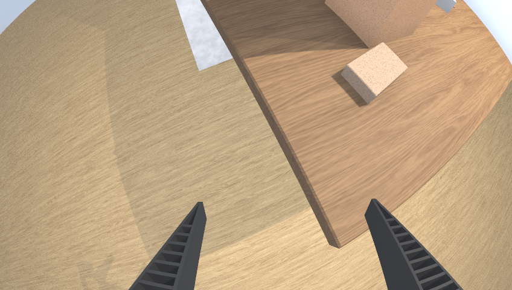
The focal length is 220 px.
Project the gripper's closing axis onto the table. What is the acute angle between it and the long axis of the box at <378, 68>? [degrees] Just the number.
37
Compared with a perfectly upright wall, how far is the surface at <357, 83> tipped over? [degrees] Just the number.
0
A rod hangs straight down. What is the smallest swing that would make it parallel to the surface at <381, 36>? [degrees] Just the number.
0
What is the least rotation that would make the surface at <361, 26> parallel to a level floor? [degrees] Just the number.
90
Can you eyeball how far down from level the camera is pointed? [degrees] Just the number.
73
